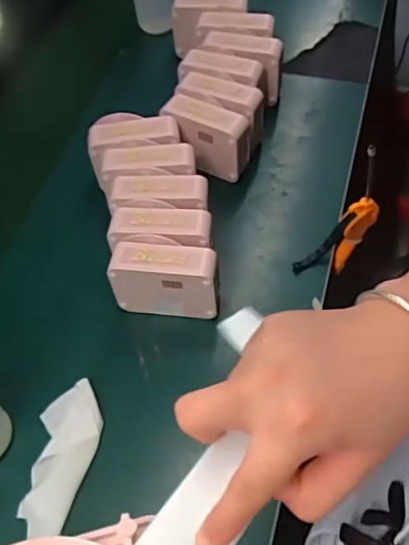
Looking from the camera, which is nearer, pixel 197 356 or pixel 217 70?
pixel 197 356

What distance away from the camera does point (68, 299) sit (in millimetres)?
691

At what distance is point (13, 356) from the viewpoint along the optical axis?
677 millimetres

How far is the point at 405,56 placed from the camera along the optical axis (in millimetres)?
1176

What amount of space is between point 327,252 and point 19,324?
15.82 inches

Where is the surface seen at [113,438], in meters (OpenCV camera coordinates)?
(-0.103, 0.188, 0.635)

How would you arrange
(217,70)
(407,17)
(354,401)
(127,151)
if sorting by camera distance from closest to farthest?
(354,401)
(127,151)
(217,70)
(407,17)

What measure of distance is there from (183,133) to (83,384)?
0.369m

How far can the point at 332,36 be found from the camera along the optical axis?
999 millimetres

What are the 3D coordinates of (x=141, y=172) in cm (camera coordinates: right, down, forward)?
(-8.1, -12.8, 72.2)

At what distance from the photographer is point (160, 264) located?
64.4cm

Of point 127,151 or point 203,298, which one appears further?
point 127,151

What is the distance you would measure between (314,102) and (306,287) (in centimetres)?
34.7

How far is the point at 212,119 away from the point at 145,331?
0.304 metres

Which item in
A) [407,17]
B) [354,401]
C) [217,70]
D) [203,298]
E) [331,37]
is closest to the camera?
[354,401]

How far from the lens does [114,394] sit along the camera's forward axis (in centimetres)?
65.3

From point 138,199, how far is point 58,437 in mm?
295

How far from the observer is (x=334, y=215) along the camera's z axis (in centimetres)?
76.7

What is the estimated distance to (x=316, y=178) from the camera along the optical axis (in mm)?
810

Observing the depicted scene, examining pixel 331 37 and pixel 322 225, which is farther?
pixel 331 37

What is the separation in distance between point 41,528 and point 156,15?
2.694ft

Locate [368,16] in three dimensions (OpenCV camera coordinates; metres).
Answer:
(0.334, -0.520, 1.138)

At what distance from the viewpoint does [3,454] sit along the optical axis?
625mm
